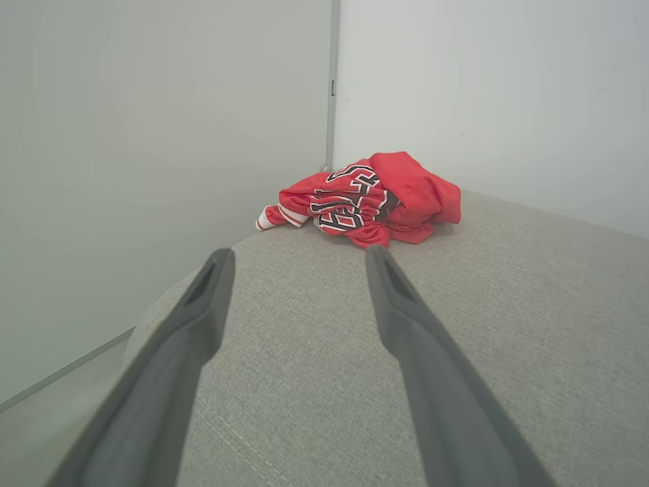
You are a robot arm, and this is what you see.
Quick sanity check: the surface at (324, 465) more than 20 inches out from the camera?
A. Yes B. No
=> B
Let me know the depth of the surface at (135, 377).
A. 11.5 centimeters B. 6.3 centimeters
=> B
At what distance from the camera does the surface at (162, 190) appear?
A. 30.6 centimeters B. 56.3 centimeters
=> B
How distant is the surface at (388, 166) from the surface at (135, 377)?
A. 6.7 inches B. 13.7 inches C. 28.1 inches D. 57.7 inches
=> B
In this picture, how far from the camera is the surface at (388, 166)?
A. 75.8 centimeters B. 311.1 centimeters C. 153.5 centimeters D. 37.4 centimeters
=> D
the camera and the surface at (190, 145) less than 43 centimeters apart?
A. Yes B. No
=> B
